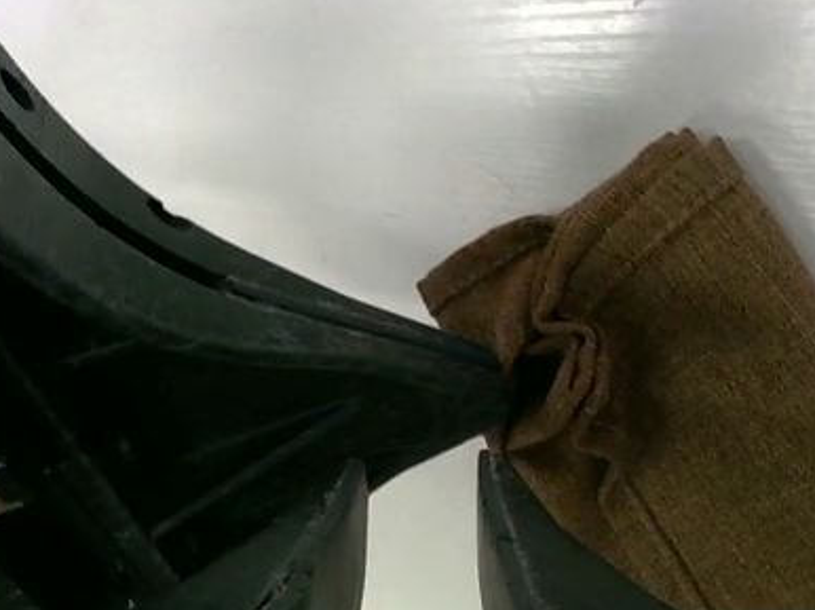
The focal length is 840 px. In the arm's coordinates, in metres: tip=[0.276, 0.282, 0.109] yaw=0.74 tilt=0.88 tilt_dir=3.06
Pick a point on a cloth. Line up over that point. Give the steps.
Cloth: pixel (702, 425)
Going straight down, the gripper lands at: (556, 412)
Offset right in the image ≈ 0.022 m
Offset up in the image ≈ -0.006 m
Image right, in the arm's axes = (cos(yaw), sin(yaw)) = (cos(0.74), sin(0.74)) = (0.738, 0.674)
Image up, in the arm's axes = (-sin(yaw), cos(yaw)) = (-0.674, 0.738)
Move = offset right * image right + offset up * image up = 0.022 * (0.738, 0.674) + (-0.006) * (-0.674, 0.738) = (0.020, 0.010) m
Target = tip + move = (0.276, 0.282) + (0.020, 0.010) = (0.296, 0.292) m
Distance to move = sqrt(0.020^2 + 0.010^2) = 0.022 m
Lined up before the move (within 0.02 m)? 0.022 >= 0.02, so no
